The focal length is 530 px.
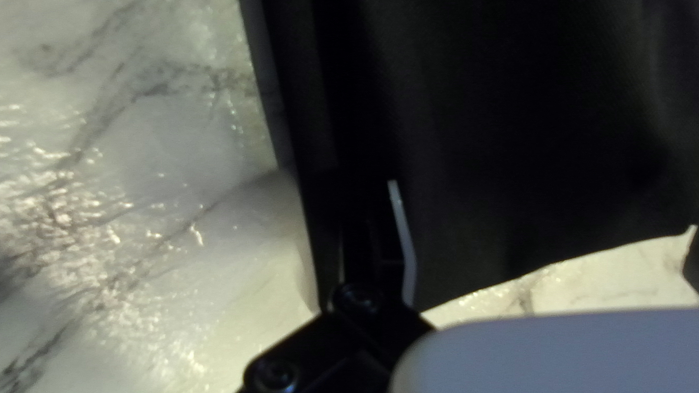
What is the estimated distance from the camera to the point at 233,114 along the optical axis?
0.446 feet

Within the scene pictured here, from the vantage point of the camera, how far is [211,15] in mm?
126

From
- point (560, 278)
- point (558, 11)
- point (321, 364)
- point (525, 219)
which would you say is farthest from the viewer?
point (560, 278)

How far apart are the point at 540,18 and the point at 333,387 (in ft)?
0.37

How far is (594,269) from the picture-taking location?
0.24 m

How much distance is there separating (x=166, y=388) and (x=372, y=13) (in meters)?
0.12

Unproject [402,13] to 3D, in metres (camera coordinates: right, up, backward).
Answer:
(0.013, 0.046, -0.136)

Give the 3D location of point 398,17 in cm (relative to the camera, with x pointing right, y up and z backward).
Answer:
(1.2, 4.5, -13.6)

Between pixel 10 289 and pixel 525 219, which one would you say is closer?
pixel 10 289

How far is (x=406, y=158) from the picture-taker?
147 mm

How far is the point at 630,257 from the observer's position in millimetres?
247

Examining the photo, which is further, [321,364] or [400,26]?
[400,26]

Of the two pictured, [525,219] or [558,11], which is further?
[525,219]

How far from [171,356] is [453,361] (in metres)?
0.10

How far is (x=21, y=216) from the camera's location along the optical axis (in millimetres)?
118

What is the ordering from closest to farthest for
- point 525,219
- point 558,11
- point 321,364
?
1. point 321,364
2. point 558,11
3. point 525,219

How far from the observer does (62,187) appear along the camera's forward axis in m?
0.12

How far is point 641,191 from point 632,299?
104 millimetres

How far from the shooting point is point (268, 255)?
154 mm

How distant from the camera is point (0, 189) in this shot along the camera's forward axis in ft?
0.38

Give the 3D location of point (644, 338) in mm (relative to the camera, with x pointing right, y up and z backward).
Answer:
(43, -21, -80)

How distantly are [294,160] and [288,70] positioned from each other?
0.03 m

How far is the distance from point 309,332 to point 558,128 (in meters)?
0.10
